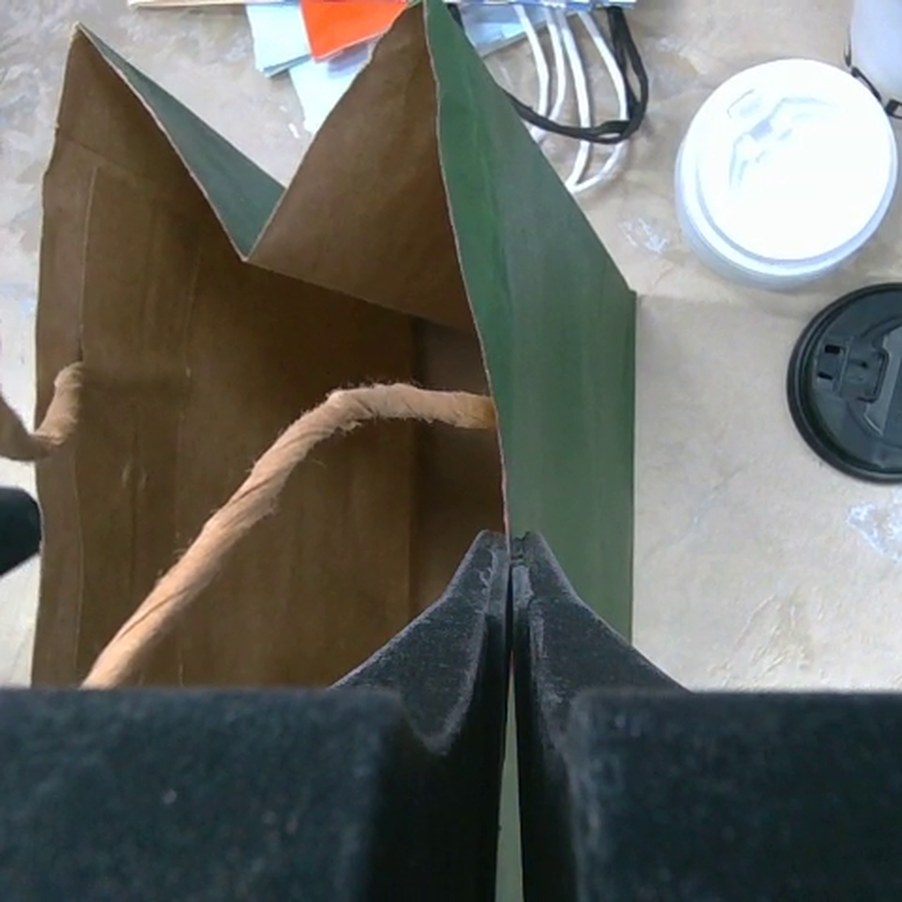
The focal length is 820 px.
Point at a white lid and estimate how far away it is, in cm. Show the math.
Position in the image: (788, 151)
Edge pixels: (679, 172), (895, 163)
Apparent size = sqrt((895 - 679)^2 + (172 - 163)^2) = 216 px
True size ≈ 8.7 cm
Depth = focal length * true size / apparent size = 820 * 8.7 / 216 = 33.0 cm
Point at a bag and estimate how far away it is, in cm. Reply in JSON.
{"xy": [241, 295], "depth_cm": 19.9}
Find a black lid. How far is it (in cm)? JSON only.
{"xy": [893, 380], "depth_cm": 35.5}
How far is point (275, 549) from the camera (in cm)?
23.4
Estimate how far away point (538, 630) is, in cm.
9.6
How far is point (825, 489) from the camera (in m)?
0.375
